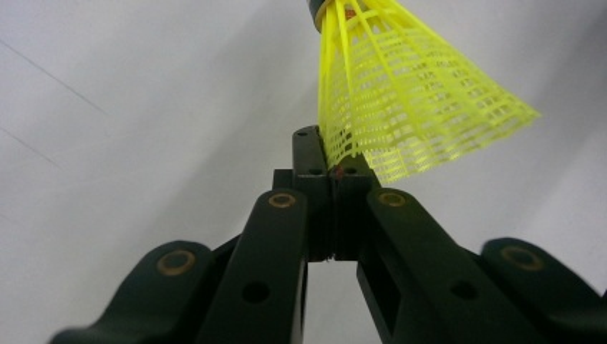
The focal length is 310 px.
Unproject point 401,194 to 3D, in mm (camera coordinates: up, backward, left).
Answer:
(-6, -84, -26)

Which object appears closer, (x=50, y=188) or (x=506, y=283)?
(x=506, y=283)

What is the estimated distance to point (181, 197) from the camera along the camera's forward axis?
5.75 inches

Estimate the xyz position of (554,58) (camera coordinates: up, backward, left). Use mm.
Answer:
(66, -177, -144)

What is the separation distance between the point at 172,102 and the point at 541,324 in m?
0.151

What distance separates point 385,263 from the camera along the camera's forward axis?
0.224 feet

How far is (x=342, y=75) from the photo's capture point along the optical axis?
9.3 centimetres

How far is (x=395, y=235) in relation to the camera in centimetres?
6.6

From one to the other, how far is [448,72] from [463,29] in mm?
110

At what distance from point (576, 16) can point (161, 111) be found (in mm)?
237

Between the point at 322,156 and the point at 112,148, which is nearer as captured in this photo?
the point at 322,156

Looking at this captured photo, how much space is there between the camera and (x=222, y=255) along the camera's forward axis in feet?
0.234

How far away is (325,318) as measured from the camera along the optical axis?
154mm

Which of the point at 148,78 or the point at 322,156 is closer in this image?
the point at 322,156

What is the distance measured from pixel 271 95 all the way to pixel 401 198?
0.310 feet

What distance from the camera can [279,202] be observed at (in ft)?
0.264

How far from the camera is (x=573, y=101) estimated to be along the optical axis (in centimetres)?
17.8
